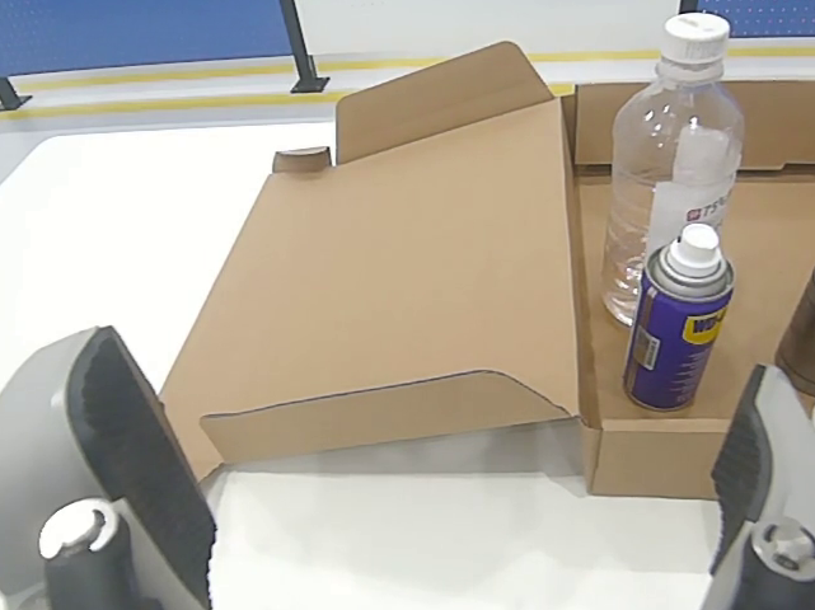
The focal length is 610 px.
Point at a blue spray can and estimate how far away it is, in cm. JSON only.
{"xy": [687, 284], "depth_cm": 28.8}
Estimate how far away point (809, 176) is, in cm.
48.4
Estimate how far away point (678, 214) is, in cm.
32.1
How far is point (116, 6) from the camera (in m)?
2.464
